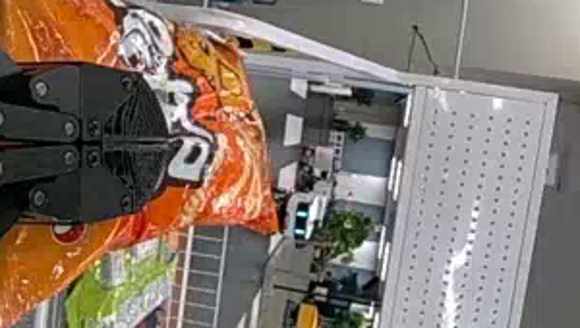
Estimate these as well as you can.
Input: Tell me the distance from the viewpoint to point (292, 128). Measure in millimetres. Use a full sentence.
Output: The camera sees point (292, 128) at a depth of 7611 mm.
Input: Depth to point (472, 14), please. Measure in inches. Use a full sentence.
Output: The range from the camera to point (472, 14) is 80.9 in.
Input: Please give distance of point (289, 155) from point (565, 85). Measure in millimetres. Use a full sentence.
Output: The segment joining point (289, 155) and point (565, 85) has a length of 5620 mm.
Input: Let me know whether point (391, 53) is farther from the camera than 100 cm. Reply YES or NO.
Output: YES
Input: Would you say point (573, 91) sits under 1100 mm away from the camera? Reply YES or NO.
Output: NO
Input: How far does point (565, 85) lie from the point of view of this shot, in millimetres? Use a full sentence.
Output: Point (565, 85) is at a depth of 2115 mm.
